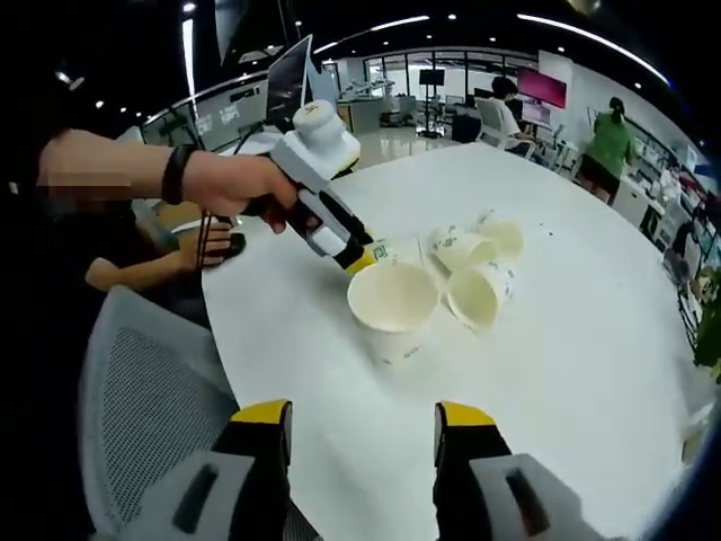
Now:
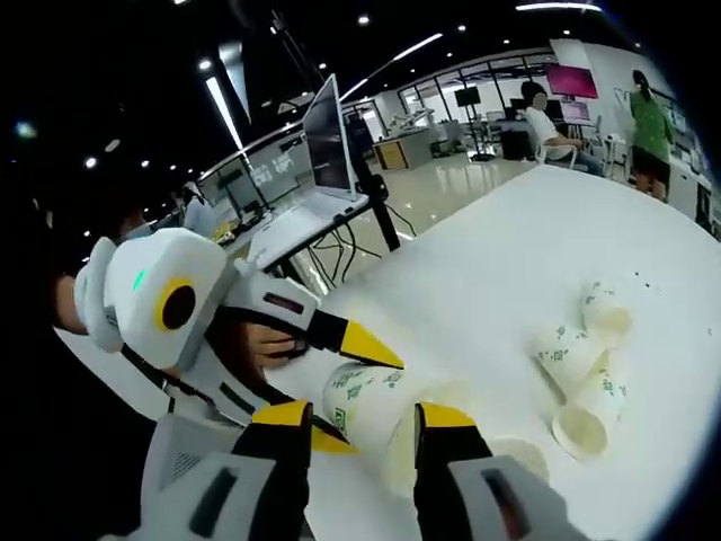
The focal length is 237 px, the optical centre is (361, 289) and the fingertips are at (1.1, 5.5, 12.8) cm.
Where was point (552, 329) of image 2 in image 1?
[446, 227]
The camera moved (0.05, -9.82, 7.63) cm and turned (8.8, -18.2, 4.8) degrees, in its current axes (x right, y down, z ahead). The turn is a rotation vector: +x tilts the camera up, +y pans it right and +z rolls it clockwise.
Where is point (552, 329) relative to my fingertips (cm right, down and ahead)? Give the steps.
Match in image 1: (446, 227)
Lens distortion: too large to triangulate
Depth ≈ 19.2 cm
Right of the camera ≈ 20.6 cm
Down from the camera ≈ 4.3 cm
From the fingertips = (right, down, depth) - fingertips = (20.6, 4.3, 19.2) - (1.1, 5.5, 12.8) = (19.5, -1.2, 6.4) cm
Between the fingers? no
